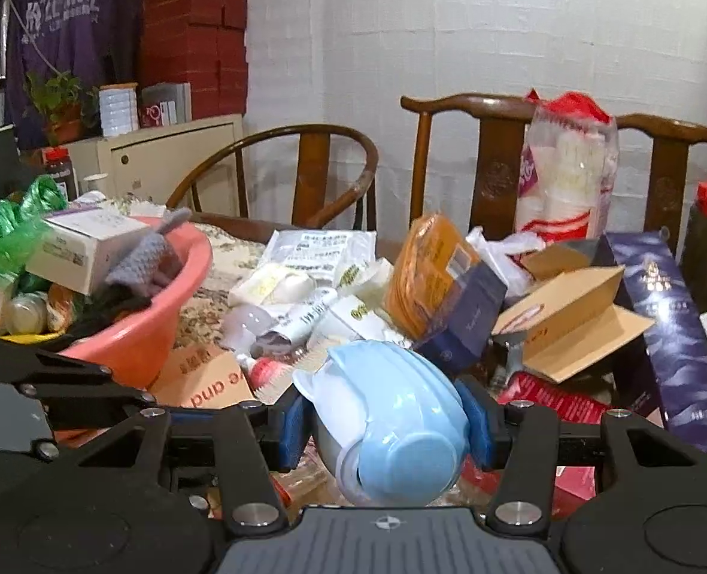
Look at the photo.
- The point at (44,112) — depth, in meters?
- 1.174 meters
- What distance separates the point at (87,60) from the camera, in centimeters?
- 144.3 centimeters
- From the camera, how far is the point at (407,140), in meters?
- 1.448 meters
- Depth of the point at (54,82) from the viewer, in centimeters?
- 117.0 centimeters
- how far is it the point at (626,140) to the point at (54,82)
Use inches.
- 74.8 inches
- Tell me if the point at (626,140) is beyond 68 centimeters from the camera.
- Yes
